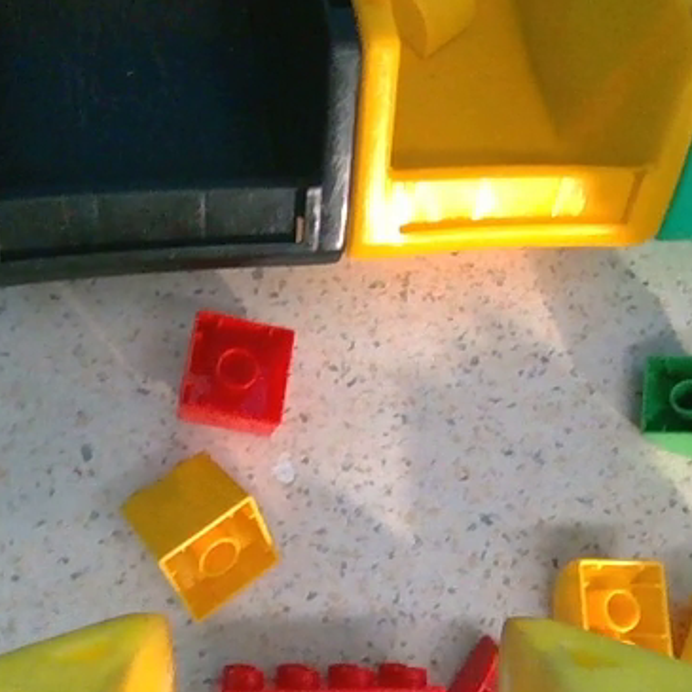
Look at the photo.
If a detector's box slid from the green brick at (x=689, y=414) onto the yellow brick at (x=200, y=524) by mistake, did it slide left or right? Left
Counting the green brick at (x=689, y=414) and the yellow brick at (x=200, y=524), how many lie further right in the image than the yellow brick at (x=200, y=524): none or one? One
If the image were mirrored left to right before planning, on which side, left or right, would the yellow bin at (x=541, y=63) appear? Left
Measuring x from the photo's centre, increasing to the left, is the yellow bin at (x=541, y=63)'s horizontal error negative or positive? Negative
